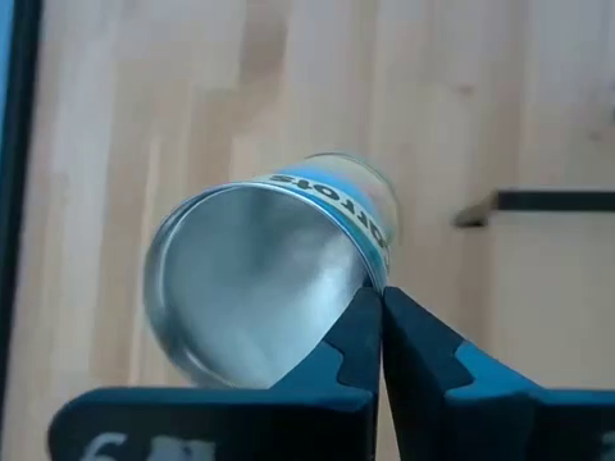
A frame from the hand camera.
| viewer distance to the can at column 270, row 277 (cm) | 13.1 |
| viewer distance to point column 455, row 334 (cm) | 7.4 |
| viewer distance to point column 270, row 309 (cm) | 13.1 |
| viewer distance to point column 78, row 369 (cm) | 46.2 |
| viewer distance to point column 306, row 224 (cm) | 12.7 |
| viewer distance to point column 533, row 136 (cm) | 37.2 |
